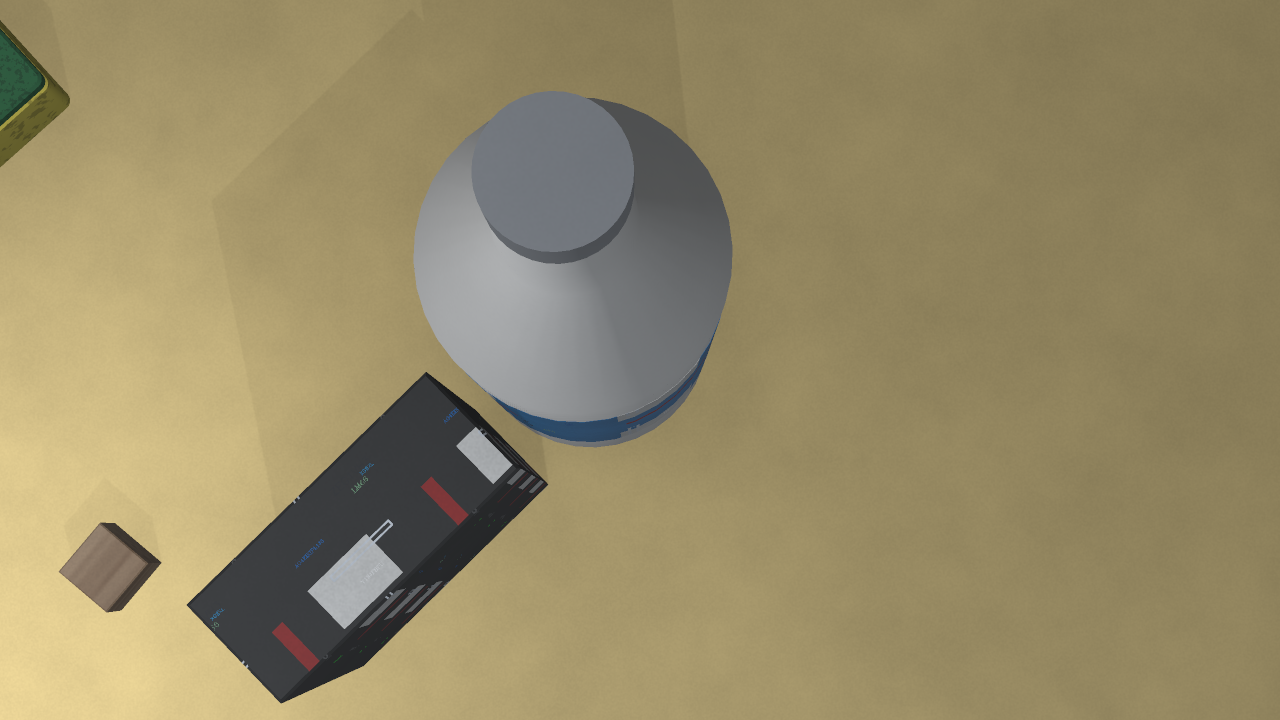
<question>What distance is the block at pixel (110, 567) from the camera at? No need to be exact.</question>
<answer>0.67 m</answer>
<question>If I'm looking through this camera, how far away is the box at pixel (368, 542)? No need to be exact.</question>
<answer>0.53 m</answer>
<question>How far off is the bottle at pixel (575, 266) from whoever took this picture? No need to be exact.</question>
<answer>0.42 m</answer>
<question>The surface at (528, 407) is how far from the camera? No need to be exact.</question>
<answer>0.50 m</answer>
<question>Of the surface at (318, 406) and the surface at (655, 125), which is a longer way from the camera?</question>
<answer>the surface at (318, 406)</answer>
